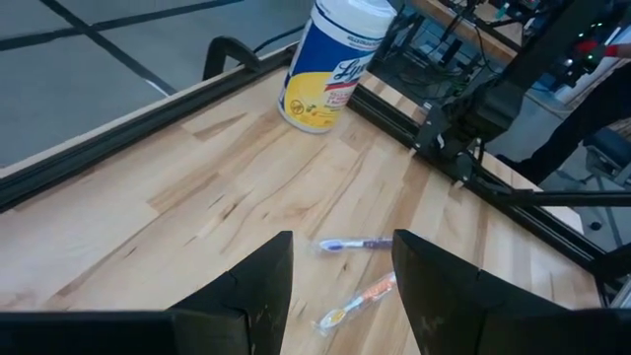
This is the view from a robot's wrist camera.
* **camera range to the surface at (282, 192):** 43.4 centimetres.
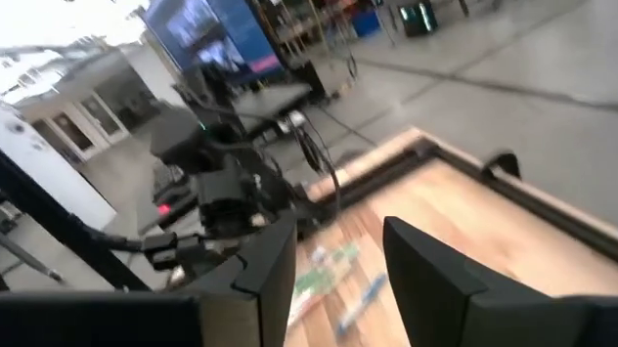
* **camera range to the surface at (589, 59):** 233.9 centimetres.
